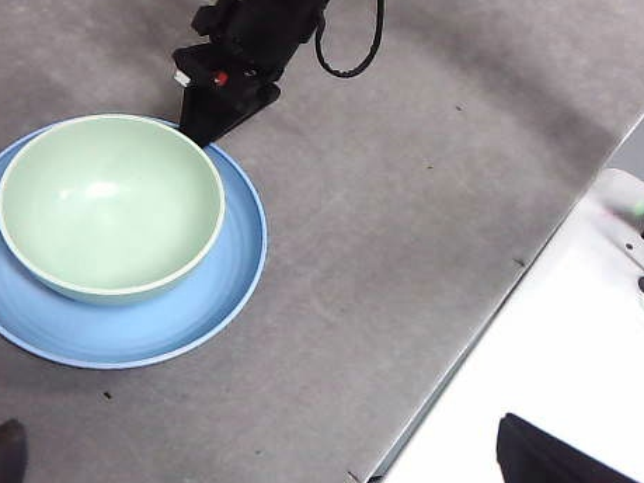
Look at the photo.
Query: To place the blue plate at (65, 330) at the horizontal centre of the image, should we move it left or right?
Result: Right.
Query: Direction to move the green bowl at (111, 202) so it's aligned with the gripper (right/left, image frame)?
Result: Right.
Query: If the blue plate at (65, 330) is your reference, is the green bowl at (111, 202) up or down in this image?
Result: Up.
